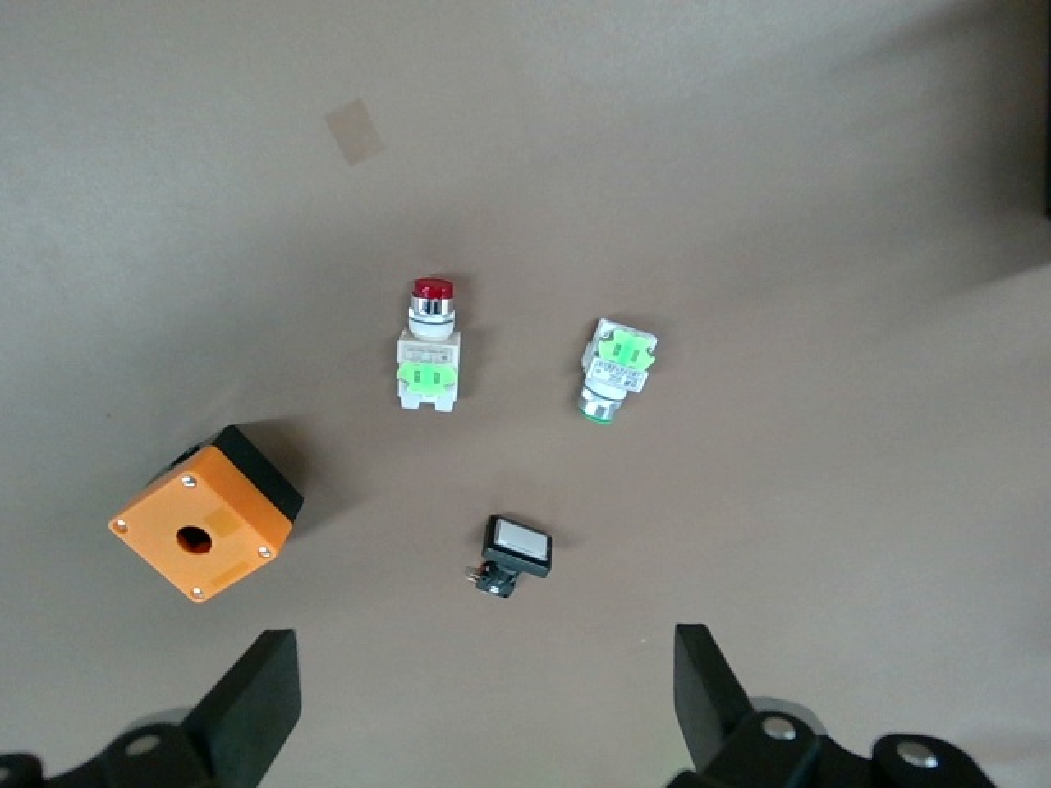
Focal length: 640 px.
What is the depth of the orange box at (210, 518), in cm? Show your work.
Actual size ≈ 8.2 cm
Opposite edges: (168, 471), (257, 569)
Size in the image = sqrt((257 - 168)^2 + (569 - 471)^2) = 132 px
Depth = focal length * actual size / size in the image = 640 * 8.2 / 132 = 39.8 cm
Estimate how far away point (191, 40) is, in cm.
33.6
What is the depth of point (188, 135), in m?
0.355
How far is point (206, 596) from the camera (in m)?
0.411
